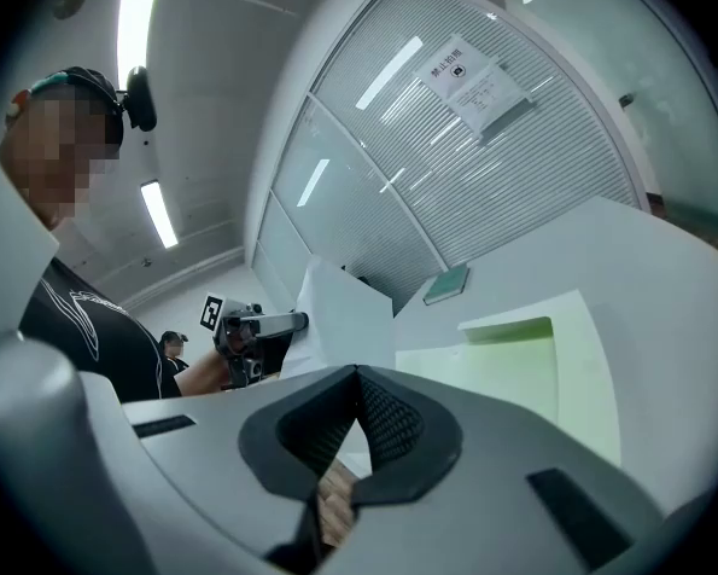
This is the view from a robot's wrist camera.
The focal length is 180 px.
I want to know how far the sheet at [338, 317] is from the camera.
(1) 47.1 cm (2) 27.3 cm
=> (2)
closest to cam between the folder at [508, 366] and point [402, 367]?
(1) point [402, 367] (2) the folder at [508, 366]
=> (2)
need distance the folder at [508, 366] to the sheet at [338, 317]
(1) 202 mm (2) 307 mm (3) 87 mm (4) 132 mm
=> (2)
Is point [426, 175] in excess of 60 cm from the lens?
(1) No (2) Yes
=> (2)
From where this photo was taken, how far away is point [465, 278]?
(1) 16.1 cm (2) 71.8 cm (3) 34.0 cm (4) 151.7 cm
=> (2)
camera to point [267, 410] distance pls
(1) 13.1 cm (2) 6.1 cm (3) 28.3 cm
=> (2)
